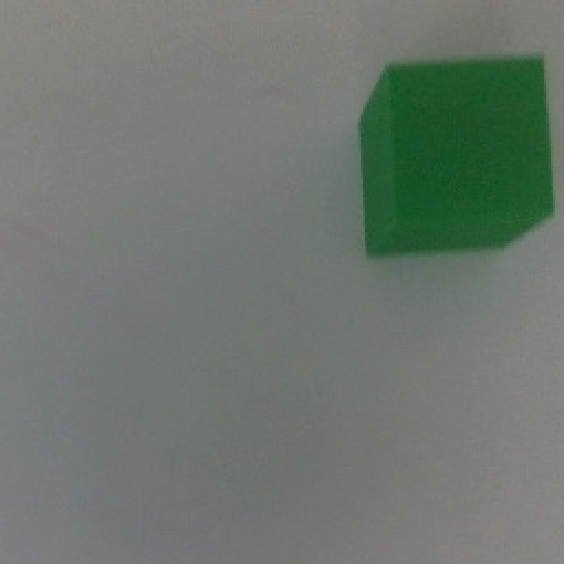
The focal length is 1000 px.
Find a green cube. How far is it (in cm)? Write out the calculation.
Pixel: (456, 147)
Edges: (362, 161), (550, 149)
Size in the image = sqrt((550 - 362)^2 + (161 - 149)^2) = 188 px
True size ≈ 6.1 cm
Distance from the camera = focal length * true size / size in the image = 1000 * 6.1 / 188 = 32.4 cm
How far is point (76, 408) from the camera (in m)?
0.35
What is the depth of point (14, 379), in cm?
35.6
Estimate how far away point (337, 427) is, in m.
0.35
